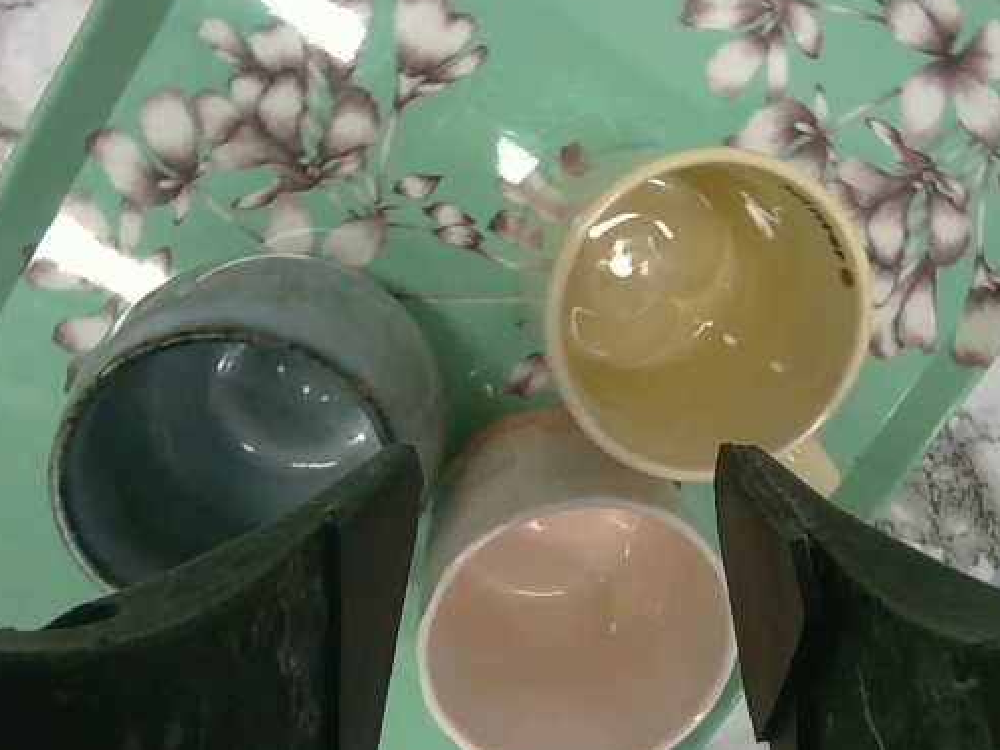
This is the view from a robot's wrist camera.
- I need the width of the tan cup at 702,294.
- 0.083 metres
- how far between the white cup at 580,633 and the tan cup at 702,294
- 0.127 metres
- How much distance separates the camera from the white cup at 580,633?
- 0.280 metres
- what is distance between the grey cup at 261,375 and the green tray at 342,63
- 0.104 metres
